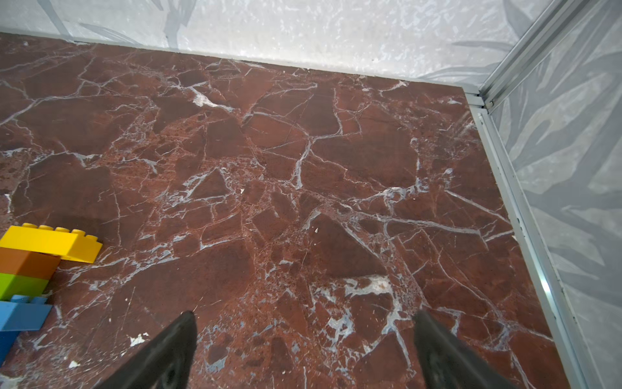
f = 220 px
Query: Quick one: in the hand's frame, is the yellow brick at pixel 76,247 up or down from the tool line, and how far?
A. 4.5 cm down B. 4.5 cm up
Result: A
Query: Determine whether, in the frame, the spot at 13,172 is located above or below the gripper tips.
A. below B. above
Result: B
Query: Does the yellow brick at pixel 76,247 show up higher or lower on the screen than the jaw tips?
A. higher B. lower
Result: A
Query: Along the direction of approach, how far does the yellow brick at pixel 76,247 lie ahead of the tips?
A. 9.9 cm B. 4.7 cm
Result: A
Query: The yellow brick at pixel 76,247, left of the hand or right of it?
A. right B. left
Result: B
